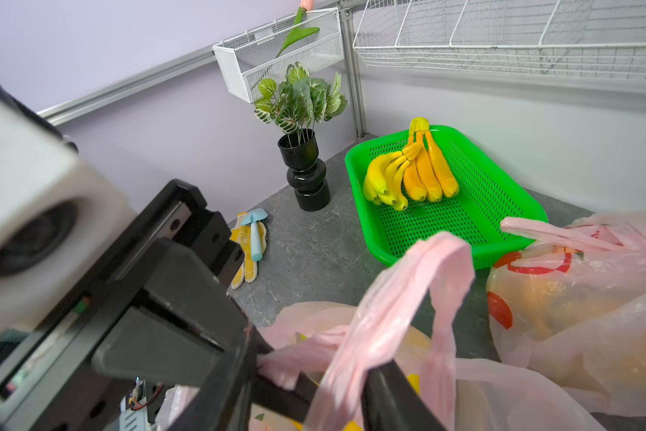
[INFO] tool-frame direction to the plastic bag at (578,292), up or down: down
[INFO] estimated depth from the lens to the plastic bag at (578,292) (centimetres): 28
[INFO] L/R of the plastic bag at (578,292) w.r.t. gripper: right
